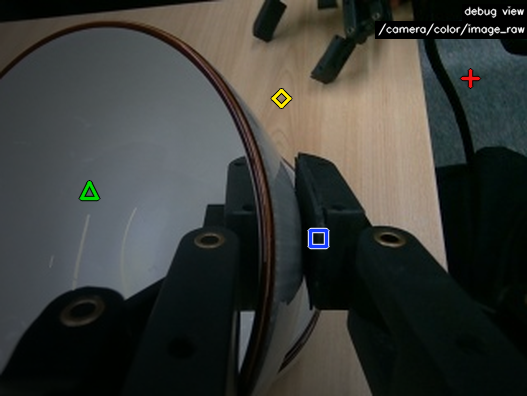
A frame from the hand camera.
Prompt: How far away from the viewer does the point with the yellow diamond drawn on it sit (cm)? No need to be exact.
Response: 32

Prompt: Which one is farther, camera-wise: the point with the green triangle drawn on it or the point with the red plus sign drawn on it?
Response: point with the red plus sign drawn on it

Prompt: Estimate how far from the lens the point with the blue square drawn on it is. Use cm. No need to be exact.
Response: 8

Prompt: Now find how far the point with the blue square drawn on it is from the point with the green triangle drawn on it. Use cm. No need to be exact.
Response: 14

